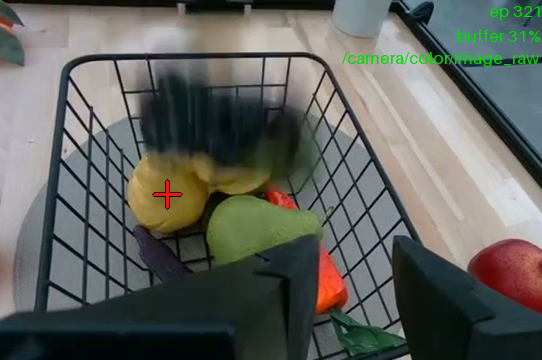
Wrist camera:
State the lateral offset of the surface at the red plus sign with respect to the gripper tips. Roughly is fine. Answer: left 0.14 m
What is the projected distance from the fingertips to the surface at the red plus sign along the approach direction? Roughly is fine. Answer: about 0.18 m
